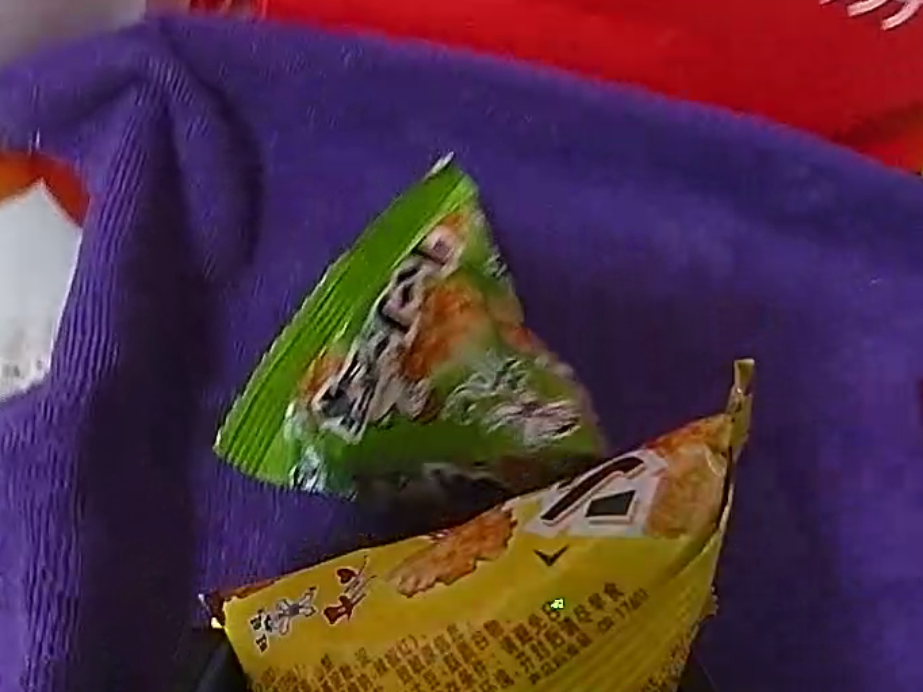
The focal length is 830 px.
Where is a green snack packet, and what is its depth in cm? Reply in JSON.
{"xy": [412, 348], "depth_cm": 14.0}
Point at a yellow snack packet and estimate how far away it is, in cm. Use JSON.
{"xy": [493, 687], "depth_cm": 8.7}
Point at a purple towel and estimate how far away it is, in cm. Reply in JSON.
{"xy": [791, 335], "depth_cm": 21.5}
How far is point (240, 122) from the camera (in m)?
0.172
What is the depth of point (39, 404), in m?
0.124
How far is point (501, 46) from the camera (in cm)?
18.6
